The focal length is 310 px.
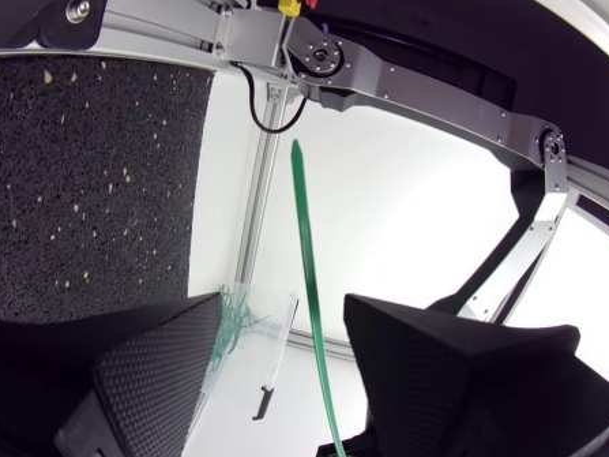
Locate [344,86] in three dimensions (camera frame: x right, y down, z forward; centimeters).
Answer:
(3.7, -12.8, 25.8)

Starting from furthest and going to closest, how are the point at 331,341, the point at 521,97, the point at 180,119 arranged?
the point at 521,97
the point at 331,341
the point at 180,119

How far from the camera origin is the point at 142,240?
0.273 meters

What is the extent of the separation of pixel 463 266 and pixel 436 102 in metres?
0.660

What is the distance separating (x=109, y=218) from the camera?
211 millimetres

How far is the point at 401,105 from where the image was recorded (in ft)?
0.881

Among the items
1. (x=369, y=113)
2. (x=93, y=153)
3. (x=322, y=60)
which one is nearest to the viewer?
(x=93, y=153)

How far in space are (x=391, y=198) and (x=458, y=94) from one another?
49.6 centimetres

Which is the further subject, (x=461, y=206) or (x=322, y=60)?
(x=461, y=206)

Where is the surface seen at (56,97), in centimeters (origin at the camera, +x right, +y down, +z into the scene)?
(-13.8, -7.3, 12.1)

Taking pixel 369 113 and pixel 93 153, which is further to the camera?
pixel 369 113

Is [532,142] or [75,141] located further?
[532,142]

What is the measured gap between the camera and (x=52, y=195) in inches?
5.59

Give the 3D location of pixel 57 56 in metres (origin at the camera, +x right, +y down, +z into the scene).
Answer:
(-0.133, -0.093, 0.109)

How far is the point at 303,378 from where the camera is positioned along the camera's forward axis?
0.821 meters

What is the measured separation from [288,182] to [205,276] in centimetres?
32.9

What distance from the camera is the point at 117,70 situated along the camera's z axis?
0.164 metres

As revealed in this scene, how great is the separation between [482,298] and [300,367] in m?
0.684

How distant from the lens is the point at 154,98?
22.3cm

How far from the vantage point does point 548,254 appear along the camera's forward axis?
0.655 meters

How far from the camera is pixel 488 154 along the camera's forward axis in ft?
2.176

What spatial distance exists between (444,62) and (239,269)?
2.564 m

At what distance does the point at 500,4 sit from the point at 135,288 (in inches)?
98.76
